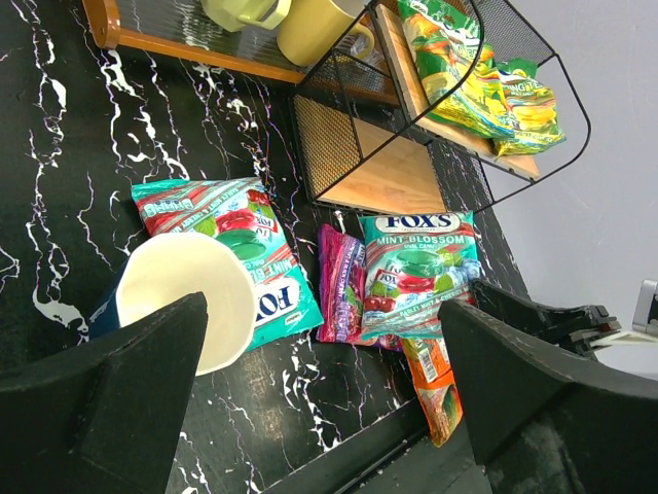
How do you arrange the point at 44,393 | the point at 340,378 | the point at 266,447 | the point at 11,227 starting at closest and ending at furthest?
the point at 44,393 < the point at 11,227 < the point at 266,447 < the point at 340,378

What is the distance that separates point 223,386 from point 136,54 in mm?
334

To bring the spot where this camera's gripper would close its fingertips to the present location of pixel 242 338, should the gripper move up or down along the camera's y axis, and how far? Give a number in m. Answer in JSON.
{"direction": "down", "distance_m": 0.033}

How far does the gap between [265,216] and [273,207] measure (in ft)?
0.17

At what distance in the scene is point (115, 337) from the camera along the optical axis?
96mm

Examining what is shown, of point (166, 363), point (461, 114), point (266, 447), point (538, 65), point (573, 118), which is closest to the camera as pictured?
point (166, 363)

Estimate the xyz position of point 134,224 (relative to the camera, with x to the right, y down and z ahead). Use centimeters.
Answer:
(-16.4, -2.2, 33.3)

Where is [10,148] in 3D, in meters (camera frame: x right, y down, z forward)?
(-0.237, -0.076, 0.294)

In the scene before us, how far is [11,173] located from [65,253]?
0.227 feet

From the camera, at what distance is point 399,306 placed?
425 mm

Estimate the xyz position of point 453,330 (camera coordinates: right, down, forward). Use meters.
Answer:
(0.042, 0.027, 0.136)

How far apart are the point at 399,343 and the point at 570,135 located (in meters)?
0.59

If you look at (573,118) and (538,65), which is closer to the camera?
(538,65)

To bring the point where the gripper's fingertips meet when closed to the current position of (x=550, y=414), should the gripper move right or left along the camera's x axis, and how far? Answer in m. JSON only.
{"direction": "right", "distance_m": 0.045}

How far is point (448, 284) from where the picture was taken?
1.404ft

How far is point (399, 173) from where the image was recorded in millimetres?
613

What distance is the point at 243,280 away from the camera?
25.6 centimetres

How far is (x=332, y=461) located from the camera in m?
0.38

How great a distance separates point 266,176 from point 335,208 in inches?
3.90

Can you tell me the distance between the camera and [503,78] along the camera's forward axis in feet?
1.66

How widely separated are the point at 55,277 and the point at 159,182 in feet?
0.37

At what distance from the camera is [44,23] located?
0.35 meters

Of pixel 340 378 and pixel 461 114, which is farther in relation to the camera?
pixel 340 378

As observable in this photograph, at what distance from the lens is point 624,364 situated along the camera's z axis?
2.462 feet

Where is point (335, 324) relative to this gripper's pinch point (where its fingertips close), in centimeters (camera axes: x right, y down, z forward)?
(0.7, 5.7, 26.8)

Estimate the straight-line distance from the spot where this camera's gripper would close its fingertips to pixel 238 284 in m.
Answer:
0.12

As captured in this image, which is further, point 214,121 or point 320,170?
point 320,170
